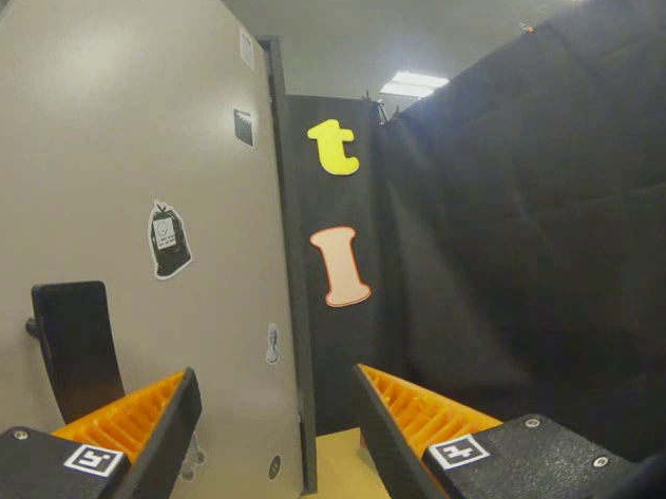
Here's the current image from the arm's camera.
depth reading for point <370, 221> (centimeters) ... 131.4
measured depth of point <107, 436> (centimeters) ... 7.6
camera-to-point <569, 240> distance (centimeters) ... 76.4
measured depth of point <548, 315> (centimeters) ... 82.0
